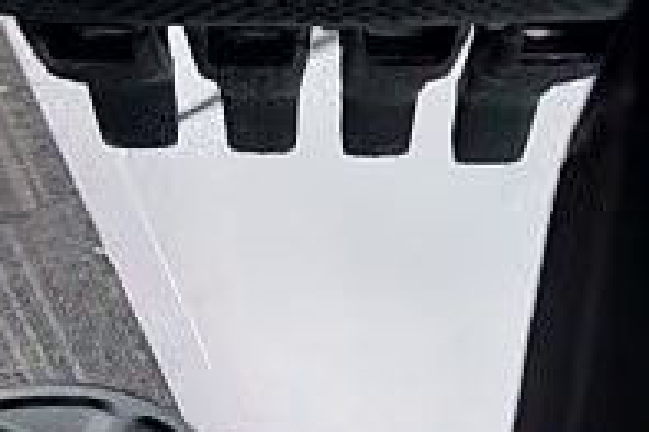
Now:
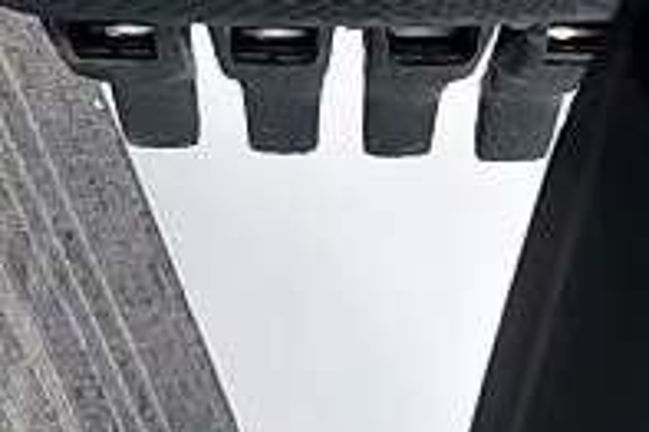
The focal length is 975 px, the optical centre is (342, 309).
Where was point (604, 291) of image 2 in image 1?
on the gripper
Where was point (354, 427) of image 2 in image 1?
out of view
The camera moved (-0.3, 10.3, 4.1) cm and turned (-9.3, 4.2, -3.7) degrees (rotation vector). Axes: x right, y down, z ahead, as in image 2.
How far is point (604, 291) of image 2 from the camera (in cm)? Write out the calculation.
Match in image 1: it moves with the camera, so can't triangulate
Estimated depth ≈ 4.4 cm
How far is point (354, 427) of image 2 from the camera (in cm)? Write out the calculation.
Match in image 1: out of view, so can't triangulate
Estimated depth ≈ 49.8 cm
